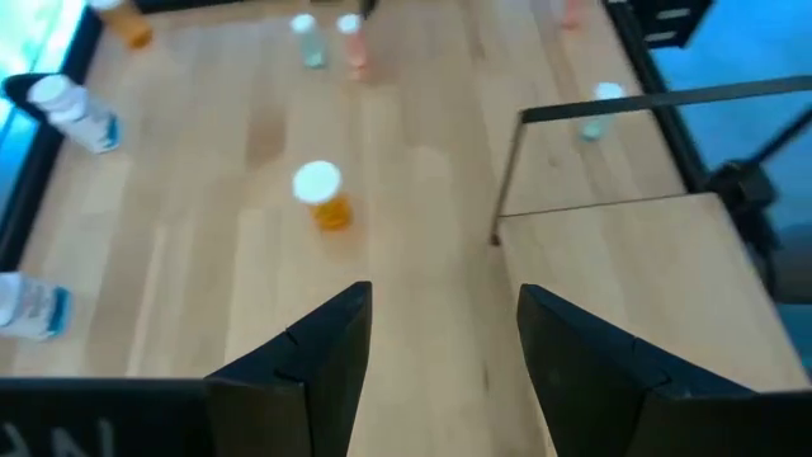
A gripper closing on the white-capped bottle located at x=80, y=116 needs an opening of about 51 mm.
